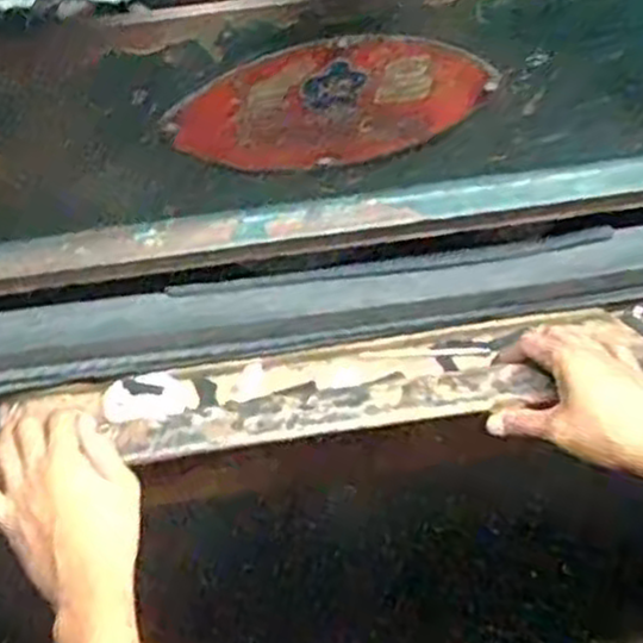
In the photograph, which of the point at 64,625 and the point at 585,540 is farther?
the point at 585,540

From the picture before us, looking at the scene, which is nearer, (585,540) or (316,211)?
(316,211)

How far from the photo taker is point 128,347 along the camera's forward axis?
717 mm

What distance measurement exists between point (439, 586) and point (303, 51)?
3.731ft

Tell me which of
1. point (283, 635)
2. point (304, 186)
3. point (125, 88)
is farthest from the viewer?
point (283, 635)

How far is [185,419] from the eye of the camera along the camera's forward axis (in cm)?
69.4

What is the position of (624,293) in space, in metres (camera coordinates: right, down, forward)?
(0.243, -0.031, 0.803)

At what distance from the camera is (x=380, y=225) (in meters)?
0.719

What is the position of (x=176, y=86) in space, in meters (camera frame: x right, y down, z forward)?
(-0.095, -0.157, 0.571)

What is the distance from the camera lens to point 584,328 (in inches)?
32.06

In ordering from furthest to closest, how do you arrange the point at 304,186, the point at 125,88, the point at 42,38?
1. the point at 304,186
2. the point at 125,88
3. the point at 42,38

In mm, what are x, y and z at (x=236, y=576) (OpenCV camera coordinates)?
(-143, 386, 1477)

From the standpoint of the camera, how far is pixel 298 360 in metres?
0.768

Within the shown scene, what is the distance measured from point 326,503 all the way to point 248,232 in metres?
0.893

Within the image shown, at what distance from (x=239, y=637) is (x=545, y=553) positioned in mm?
479

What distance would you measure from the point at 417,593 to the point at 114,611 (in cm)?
101.5

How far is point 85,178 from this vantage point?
632 mm

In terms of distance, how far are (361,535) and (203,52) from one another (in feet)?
3.609

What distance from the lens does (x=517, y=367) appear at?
74.8 centimetres

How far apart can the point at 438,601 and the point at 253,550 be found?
0.962ft

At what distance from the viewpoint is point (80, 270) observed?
0.669 metres

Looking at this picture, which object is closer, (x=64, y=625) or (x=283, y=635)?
(x=64, y=625)

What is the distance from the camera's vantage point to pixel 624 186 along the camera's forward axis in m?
0.752
